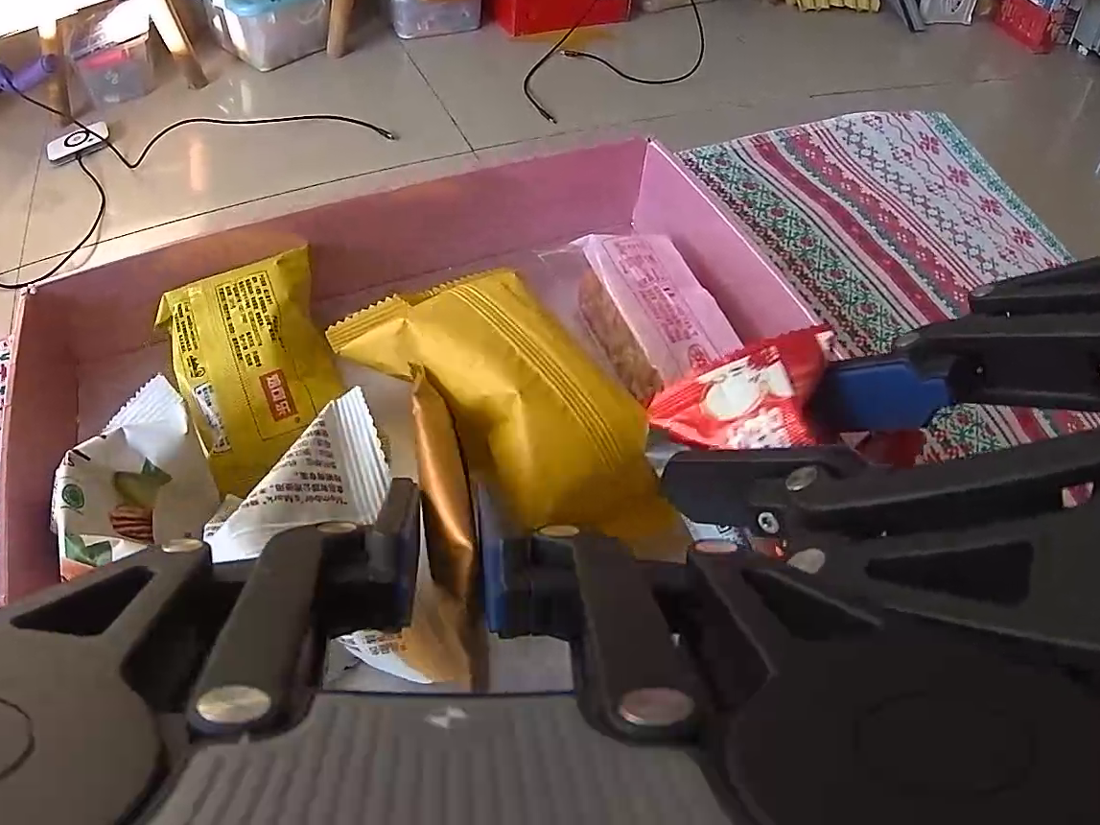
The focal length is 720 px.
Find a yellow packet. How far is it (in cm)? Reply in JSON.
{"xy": [546, 423], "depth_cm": 18.2}
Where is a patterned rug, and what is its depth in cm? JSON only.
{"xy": [881, 211], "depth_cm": 31.8}
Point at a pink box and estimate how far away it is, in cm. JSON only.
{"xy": [87, 345], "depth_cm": 24.3}
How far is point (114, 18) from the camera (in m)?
0.89
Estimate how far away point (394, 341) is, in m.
0.21
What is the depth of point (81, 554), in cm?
14.9
